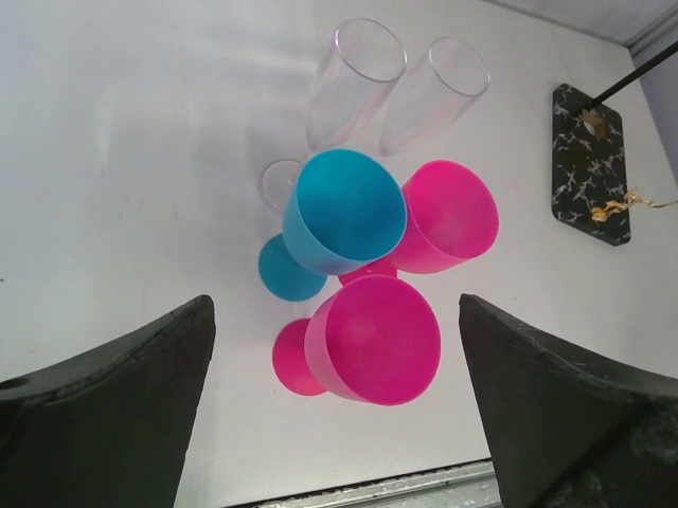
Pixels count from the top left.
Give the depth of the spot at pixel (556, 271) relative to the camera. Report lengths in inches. approx. 22.5 inches
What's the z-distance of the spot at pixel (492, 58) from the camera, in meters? approx. 0.666 meters
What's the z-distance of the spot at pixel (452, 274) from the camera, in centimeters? approx. 50.3 centimeters
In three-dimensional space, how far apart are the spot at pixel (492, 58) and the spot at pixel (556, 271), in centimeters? approx. 36.0 centimeters
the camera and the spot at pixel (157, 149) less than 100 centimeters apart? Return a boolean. true
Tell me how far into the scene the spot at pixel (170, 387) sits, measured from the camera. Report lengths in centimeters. approx. 10.9 centimeters
